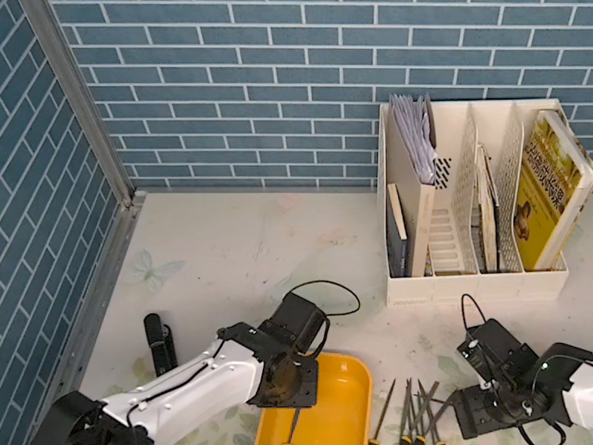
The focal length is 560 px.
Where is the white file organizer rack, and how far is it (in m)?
(479, 207), 0.934 m
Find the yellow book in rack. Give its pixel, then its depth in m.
(558, 179), 0.941 m
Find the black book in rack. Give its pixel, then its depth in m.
(399, 250), 0.933 m
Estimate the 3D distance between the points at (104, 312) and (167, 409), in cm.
62.4
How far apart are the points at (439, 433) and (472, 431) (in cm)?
12.1
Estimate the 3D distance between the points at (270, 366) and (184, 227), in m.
0.627
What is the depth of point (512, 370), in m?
0.669
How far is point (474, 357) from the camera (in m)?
0.700
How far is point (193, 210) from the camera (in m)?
1.213
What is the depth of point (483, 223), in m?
0.963
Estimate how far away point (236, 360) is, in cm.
60.1
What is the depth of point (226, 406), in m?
0.586
